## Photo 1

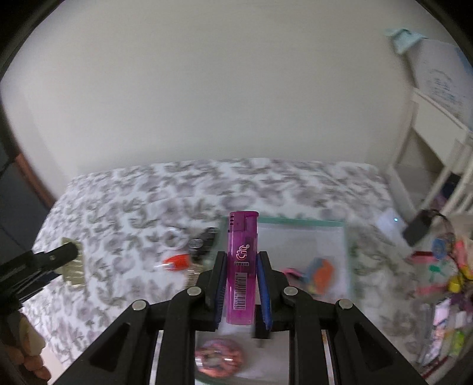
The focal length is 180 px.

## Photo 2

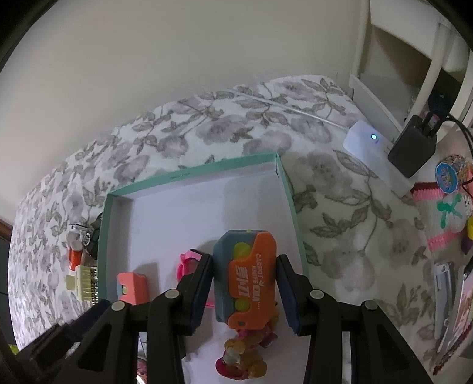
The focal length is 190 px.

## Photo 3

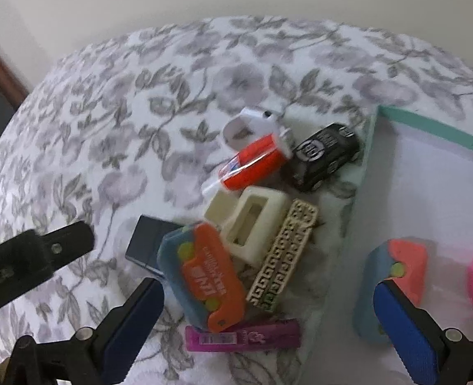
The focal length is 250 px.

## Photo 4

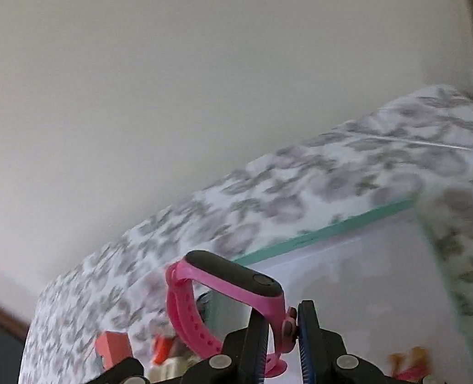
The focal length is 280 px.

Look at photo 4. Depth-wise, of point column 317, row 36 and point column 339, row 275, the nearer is point column 339, row 275.
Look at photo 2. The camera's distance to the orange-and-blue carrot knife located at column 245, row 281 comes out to 10 centimeters.
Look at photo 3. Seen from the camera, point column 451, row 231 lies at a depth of 14 centimeters.
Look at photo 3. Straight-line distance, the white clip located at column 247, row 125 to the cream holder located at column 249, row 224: 10 centimeters.
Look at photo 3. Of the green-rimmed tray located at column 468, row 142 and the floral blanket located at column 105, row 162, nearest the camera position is the green-rimmed tray.
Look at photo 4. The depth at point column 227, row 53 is 39 centimeters.
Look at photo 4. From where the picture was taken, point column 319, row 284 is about 26 centimeters away.
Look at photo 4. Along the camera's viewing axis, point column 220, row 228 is 41 centimeters out.
